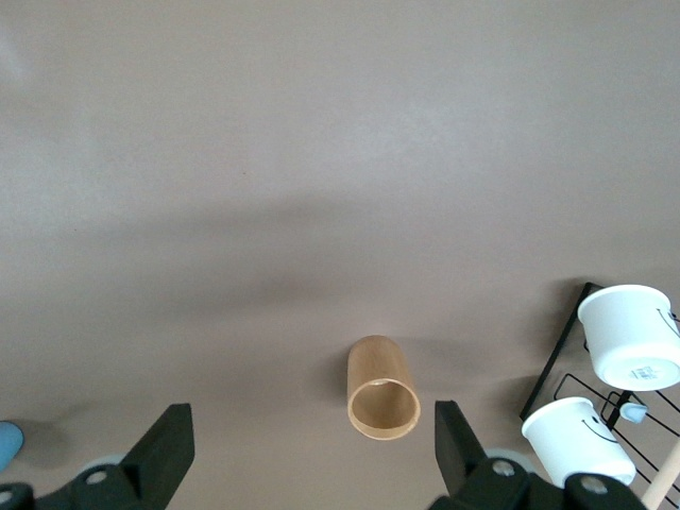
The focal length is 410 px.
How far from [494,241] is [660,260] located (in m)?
0.23

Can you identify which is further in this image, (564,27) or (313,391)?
(313,391)

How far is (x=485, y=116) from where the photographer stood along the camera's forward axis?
20.49 inches

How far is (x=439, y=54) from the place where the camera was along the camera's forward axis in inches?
19.87

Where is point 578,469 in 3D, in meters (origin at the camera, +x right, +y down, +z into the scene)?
(0.259, 0.233, 0.447)

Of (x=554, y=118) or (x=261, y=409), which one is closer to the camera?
(x=554, y=118)

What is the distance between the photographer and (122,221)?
551 millimetres

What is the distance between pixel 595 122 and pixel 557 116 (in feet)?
0.17

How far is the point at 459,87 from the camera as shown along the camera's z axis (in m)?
0.51

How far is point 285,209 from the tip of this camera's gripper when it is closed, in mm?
407

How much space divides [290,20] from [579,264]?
0.49 meters

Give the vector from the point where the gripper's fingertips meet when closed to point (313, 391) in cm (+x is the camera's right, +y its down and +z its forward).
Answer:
(-3.1, 13.9, 44.0)

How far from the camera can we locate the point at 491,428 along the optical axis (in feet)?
2.02

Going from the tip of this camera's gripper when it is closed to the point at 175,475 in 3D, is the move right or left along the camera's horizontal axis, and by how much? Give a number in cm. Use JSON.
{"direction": "left", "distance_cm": 4.4}

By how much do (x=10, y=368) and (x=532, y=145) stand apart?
797mm

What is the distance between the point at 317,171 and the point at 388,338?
0.25m

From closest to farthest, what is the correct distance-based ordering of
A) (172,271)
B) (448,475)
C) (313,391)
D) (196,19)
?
(448,475), (196,19), (172,271), (313,391)

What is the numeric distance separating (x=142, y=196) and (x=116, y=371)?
10.34 inches

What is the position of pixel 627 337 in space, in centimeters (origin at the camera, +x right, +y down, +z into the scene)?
(30.1, 8.5, 43.1)

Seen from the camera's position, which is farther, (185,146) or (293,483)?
(293,483)

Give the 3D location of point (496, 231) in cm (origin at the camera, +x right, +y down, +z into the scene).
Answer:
(20.8, -3.5, 55.3)

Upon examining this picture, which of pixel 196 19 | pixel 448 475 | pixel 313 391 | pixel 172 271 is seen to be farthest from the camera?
pixel 313 391

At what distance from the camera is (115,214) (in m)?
0.55

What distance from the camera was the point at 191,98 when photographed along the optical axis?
1.694 ft

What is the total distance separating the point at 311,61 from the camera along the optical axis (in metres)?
0.51

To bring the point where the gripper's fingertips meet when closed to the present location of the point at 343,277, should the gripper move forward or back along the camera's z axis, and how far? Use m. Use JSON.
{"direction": "forward", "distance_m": 0.403}

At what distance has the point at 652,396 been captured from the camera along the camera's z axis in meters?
0.60
